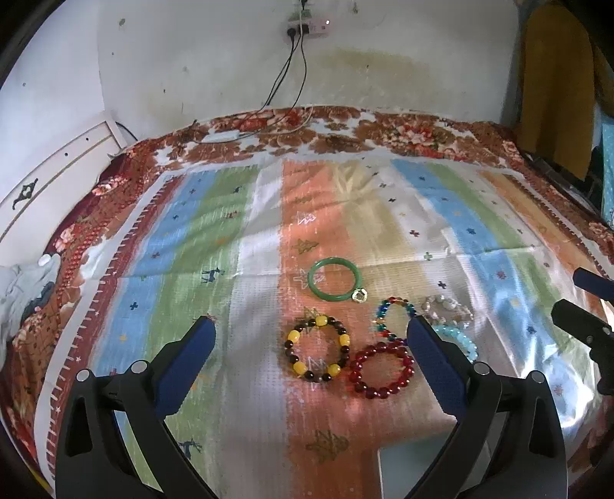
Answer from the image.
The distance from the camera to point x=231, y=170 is 60.2 centimetres.
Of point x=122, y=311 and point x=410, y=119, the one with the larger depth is point x=410, y=119.
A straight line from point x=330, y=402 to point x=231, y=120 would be 100.3 centimetres long.
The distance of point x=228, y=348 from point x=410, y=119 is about 104.2 centimetres.
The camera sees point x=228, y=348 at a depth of 24.9 centimetres.
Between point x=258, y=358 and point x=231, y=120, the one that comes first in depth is point x=258, y=358.
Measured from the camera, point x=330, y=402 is 20.8 centimetres away.
